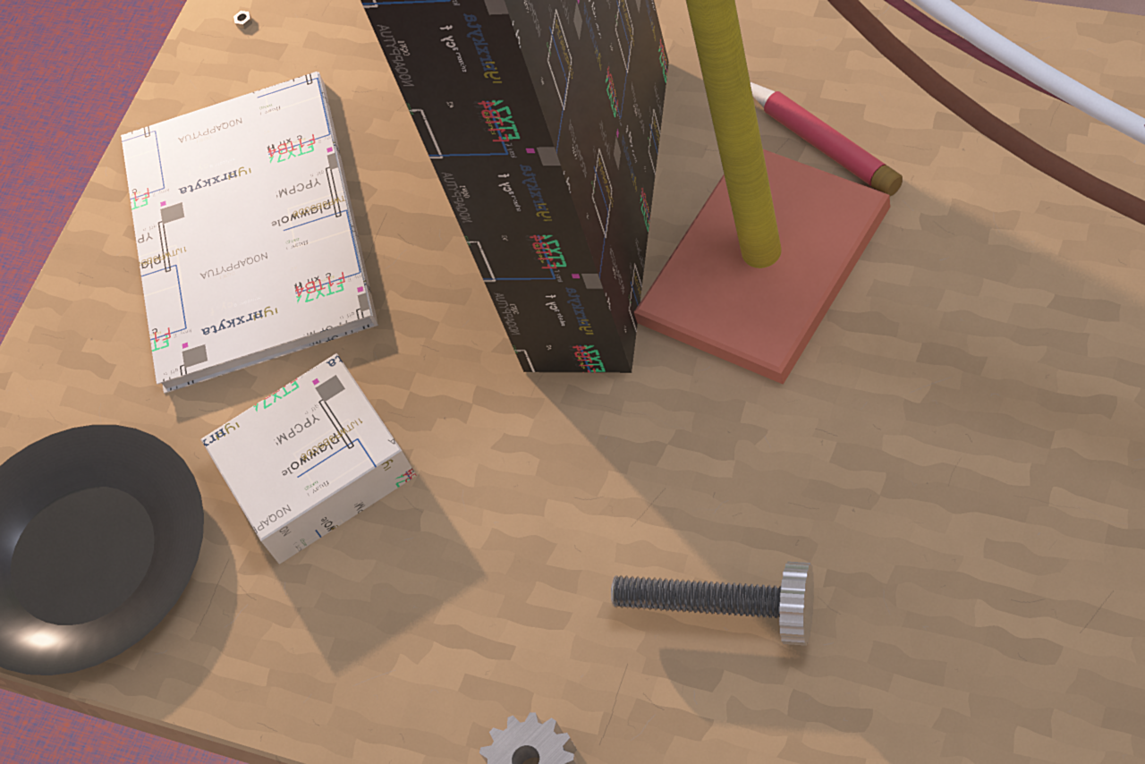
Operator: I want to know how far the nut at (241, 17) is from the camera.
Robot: about 1.168 meters
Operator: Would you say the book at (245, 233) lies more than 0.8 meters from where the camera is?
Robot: yes
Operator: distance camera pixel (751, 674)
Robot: about 0.893 meters
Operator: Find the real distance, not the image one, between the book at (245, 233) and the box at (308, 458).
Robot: about 0.169 meters
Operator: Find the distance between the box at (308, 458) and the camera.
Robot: about 0.967 meters
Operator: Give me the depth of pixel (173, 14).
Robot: about 2.258 meters
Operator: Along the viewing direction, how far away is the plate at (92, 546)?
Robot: about 0.997 meters
